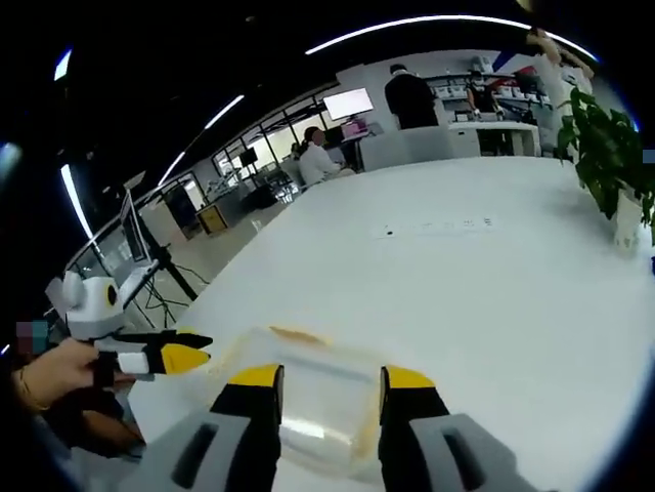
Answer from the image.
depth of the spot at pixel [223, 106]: 309.7 centimeters
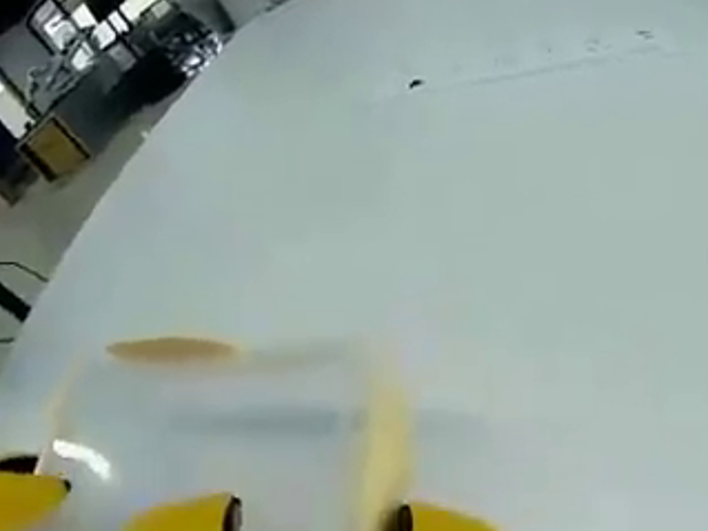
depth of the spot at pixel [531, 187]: 25.0 centimeters
